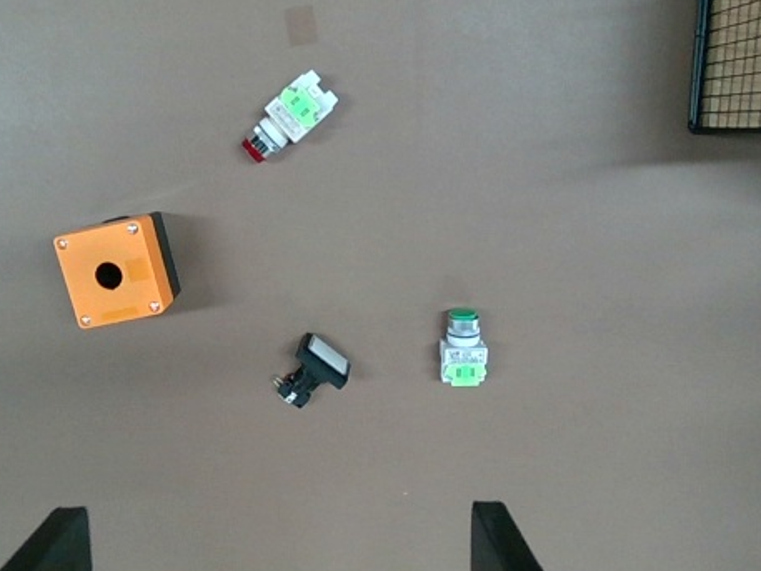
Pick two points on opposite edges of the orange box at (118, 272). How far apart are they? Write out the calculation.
Real span ≈ 7.8 cm
Edges: (106, 223), (130, 318)
Span in pixels = √((130 − 106)² + (318 − 223)²) = 98 px
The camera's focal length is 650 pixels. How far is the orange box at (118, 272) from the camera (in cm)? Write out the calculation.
Distance from the camera = focal length × real span / span in pixels = 650 × 7.8 / 98 = 51.7 cm
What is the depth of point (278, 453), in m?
0.61
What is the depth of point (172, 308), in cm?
58.2
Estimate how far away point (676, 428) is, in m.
0.60
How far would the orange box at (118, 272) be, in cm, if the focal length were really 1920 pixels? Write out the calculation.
Distance from the camera = focal length × real span / span in pixels = 1920 × 7.8 / 98 = 152.8 cm
